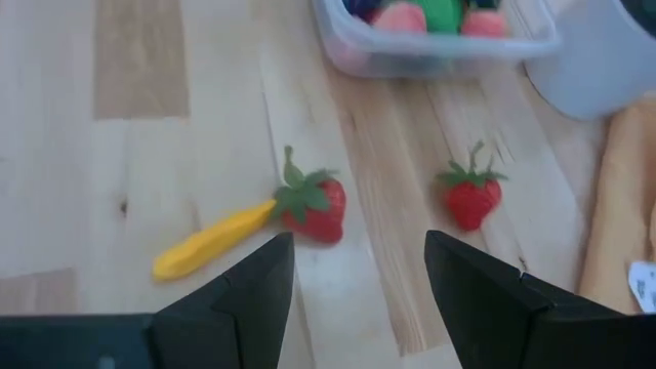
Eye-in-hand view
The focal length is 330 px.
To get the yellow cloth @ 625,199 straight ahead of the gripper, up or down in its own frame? down
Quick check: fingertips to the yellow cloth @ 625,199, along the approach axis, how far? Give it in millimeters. 135
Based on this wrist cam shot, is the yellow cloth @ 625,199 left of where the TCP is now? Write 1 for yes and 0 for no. 0
